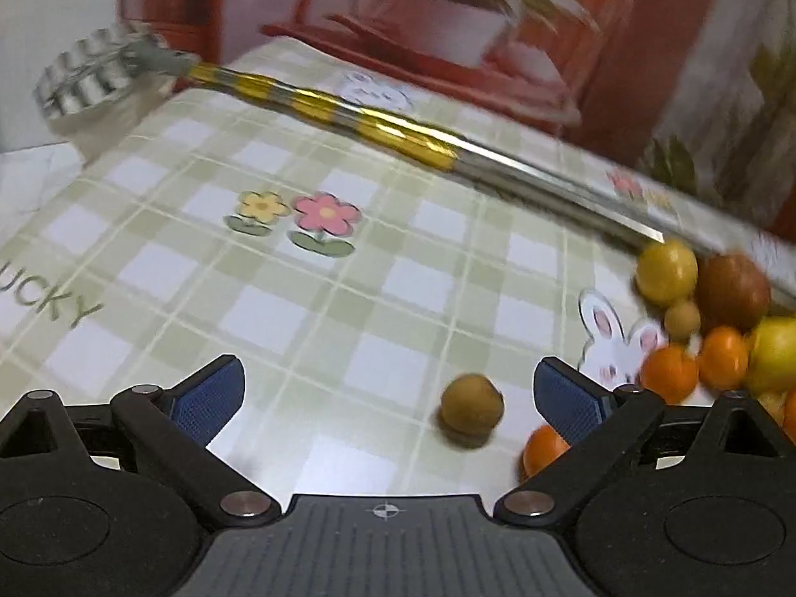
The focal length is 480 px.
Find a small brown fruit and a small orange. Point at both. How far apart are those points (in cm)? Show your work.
Small brown fruit: pixel (472, 402), depth ≈ 19.2 cm
Small orange: pixel (544, 447), depth ≈ 17.8 cm
Difference in the image plane ≈ 3.4 cm
Depth difference = 19.2 − 17.8 = 1.4 cm
Straight-line distance = √(difference in the image plane² + depth difference²) = √(3.4² + 1.4²) = 3.7 cm
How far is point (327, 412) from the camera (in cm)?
19.7
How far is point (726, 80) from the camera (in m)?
0.499
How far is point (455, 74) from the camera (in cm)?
59.8
